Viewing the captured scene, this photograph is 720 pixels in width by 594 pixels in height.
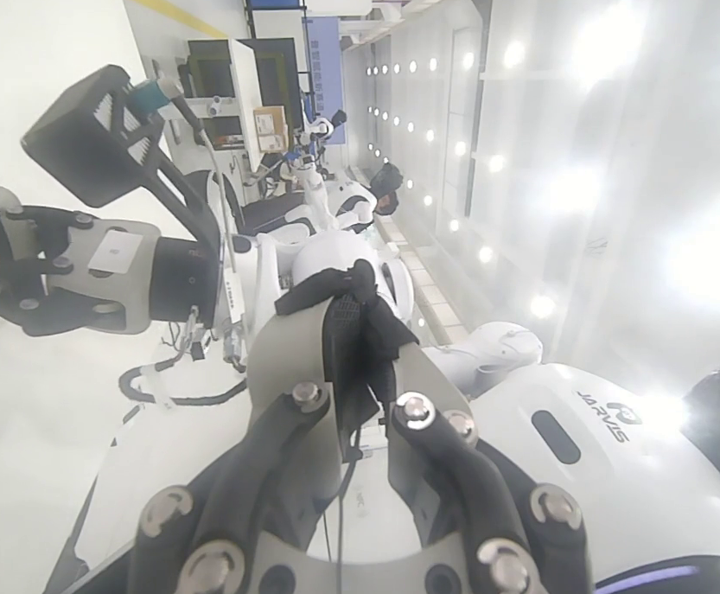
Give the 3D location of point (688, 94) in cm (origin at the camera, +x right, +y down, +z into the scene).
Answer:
(261.7, -159.4, 305.5)

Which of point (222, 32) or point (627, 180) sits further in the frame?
point (222, 32)

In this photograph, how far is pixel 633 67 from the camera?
11.267 ft

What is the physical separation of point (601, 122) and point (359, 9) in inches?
156.07

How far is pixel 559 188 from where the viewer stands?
14.512 ft

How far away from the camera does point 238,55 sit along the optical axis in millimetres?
1874

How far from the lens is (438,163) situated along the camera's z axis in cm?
673.8

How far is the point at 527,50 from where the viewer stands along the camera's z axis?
458.8cm

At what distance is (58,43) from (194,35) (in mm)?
4078

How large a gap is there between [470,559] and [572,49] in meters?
5.174

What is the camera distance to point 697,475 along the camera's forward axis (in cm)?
37.0

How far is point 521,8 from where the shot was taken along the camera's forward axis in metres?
4.567

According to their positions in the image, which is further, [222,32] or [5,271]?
[222,32]

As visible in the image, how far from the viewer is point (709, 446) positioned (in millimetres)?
448

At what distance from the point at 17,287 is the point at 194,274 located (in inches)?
3.31

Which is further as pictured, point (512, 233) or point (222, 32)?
point (512, 233)

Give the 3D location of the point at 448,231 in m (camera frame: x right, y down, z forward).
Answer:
(1.561, -1.124, 6.743)

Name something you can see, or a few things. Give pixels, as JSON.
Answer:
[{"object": "thin black strip", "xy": [339, 540]}]
